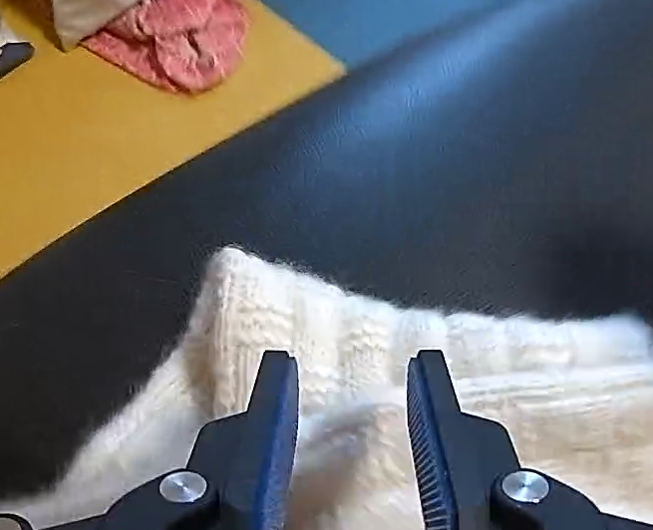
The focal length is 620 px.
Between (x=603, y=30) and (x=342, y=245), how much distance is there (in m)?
0.203

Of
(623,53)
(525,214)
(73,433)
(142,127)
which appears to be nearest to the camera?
(73,433)

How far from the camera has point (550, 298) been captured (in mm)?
230

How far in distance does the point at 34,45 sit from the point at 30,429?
1.562 feet

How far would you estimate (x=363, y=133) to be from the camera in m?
0.264

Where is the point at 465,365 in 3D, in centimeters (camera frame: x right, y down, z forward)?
(4.1, 3.0, 17.9)

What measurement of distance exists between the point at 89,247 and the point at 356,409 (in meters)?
0.137

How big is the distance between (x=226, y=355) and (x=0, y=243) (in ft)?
1.184

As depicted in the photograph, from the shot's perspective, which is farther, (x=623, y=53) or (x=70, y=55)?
(x=70, y=55)

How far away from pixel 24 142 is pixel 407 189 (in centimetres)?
39.1

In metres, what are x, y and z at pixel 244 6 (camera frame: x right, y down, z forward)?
(-0.082, -0.253, 0.565)

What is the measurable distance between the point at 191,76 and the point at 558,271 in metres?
0.392

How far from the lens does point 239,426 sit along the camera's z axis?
10.1 centimetres

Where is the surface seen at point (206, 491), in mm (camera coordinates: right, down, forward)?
(-17, 32, 82)

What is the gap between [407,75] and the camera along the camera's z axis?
281 mm

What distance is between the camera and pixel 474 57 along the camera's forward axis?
28.8 cm

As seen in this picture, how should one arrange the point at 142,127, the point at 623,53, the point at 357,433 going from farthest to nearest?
the point at 142,127
the point at 623,53
the point at 357,433

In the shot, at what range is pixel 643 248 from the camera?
241 mm

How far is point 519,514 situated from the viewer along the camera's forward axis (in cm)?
7.5

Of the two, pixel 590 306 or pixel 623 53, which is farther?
pixel 623 53

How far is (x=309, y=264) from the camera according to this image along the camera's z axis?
0.771ft

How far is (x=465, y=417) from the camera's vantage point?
0.100 metres

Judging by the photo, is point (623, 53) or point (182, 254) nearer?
point (182, 254)
